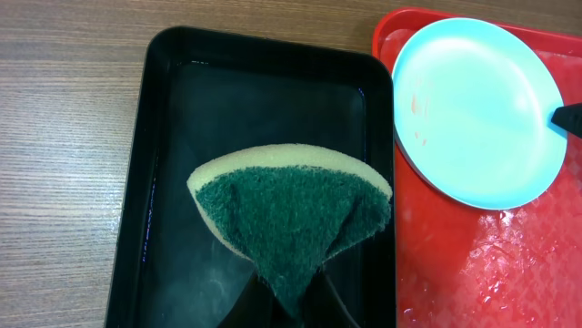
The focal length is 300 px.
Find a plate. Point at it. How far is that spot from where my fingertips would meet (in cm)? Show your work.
Where the fingertips would meet: at (288, 269), depth ≈ 9.5 cm
Plate: at (473, 109), depth ≈ 29.3 cm
Ahead = object depth - fingertip depth = 29.3 - 9.5 = 19.8 cm
Right of the fingertips ≈ 18.3 cm
Down from the fingertips ≈ -8.8 cm
Straight-line distance = √(ahead² + right² + down²) = √(19.8² + 18.3² + (-8.8)²) = 28.4 cm
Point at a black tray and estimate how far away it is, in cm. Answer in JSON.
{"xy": [165, 164], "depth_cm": 22.9}
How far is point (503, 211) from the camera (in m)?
0.278
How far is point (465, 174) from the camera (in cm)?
27.7
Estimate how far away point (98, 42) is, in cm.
24.1
